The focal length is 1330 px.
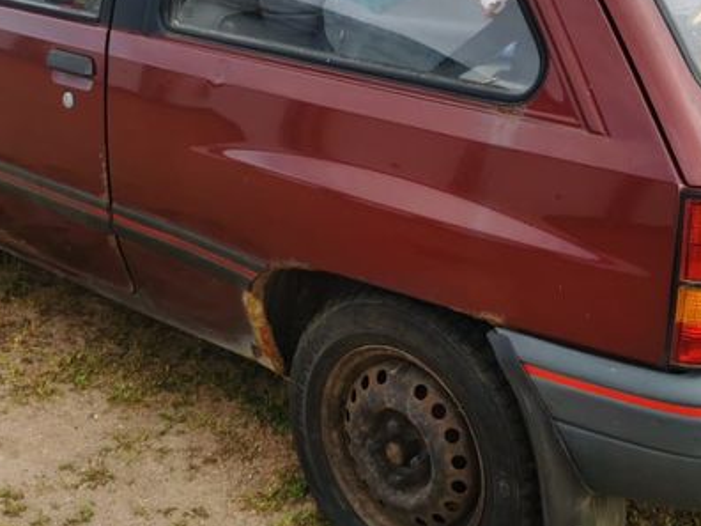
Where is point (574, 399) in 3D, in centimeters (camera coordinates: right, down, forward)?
(41, 25, 245)

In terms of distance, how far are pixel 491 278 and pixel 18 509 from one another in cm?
148

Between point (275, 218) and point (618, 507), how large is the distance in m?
0.94

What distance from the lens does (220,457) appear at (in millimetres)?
3544

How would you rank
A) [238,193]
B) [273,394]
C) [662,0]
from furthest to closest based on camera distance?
[273,394], [238,193], [662,0]

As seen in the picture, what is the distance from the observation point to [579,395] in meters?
2.44

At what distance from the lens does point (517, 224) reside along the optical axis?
245 cm

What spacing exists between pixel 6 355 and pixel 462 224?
202 cm

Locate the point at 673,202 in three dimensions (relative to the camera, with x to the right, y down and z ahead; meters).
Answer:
(0.55, -0.10, 2.26)

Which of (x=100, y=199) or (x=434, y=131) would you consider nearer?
(x=434, y=131)

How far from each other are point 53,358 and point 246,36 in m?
1.49

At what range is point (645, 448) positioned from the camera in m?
2.40

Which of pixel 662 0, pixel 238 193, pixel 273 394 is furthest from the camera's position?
pixel 273 394

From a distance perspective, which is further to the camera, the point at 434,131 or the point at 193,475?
the point at 193,475

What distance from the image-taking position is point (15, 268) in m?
4.65

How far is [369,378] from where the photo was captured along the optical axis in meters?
2.91

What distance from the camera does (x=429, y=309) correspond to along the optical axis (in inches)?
106

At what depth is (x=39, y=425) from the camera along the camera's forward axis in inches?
146

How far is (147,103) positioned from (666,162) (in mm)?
1337

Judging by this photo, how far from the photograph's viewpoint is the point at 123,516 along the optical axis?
10.9ft

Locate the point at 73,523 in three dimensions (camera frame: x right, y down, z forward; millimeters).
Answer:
(-661, 620, 3293)

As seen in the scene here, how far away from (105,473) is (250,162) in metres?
1.03

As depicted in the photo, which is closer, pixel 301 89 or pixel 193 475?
pixel 301 89
